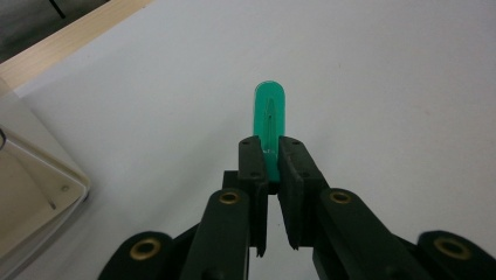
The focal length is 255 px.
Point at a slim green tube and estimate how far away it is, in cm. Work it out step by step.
Location: (269, 125)
Opposite edges: (253, 131), (283, 131)
Apparent span = 283 - 253 = 30 px
Actual span ≈ 1.5 cm
Distance = focal length · actual span / apparent span = 255 · 1.5 / 30 = 12.8 cm
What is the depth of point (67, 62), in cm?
26.6
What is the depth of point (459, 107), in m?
0.198
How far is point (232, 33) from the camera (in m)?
0.268
